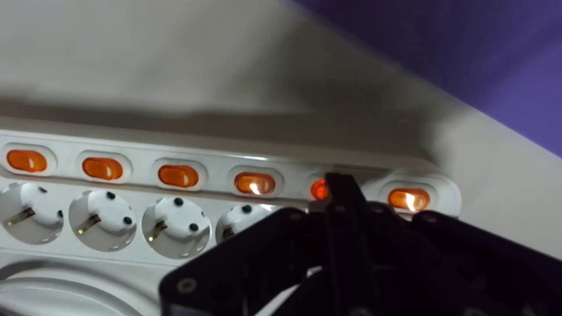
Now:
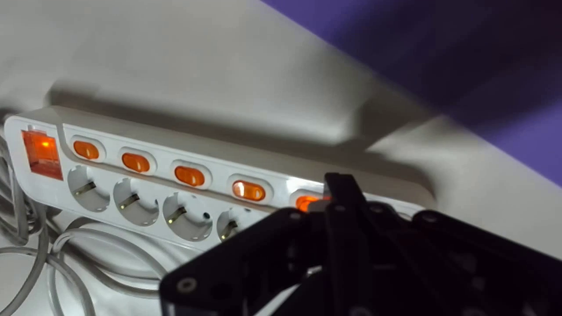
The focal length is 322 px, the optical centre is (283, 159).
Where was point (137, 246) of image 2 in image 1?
[93, 288]
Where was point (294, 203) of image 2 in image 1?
[308, 190]
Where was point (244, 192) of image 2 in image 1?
[249, 185]
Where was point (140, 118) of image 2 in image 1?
[94, 122]
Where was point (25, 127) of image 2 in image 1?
out of view
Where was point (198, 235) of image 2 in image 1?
[188, 250]
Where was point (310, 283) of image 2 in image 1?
on the gripper
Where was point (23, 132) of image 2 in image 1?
out of view
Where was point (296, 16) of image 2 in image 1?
out of view
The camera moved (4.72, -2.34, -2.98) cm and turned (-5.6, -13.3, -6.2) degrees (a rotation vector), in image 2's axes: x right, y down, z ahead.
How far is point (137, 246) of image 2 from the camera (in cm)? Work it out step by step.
Same point in image 1: (93, 288)
Lens distortion: small
Corrected for the turn = (93, 288) rotated by (5.6, 13.3, 6.2) degrees = (178, 227)
Shift in x = 178 - 137 = 41 px
Pixels from centre = 178 - 283 = -105 px
Depth = (focal length * move right - pixels from centre * move ahead) / shift = (322 * 4.72 - (-105) * (-2.98)) / 41 = (1519.84 - 312.9) / 41 = 1206.94 / 41 = 29.4 cm
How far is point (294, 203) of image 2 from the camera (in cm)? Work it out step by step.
Same point in image 1: (308, 190)
Lens distortion: small
Corrected for the turn = (308, 190) rotated by (5.6, 13.3, 6.2) degrees = (384, 166)
Shift in x = 384 - 294 = 90 px
Pixels from centre = 384 - 283 = 101 px
Depth = (focal length * move right - pixels from centre * move ahead) / shift = (322 * 4.72 - 101 * (-2.98)) / 90 = (1519.84 - (-300.98)) / 90 = 1820.82 / 90 = 20.2 cm
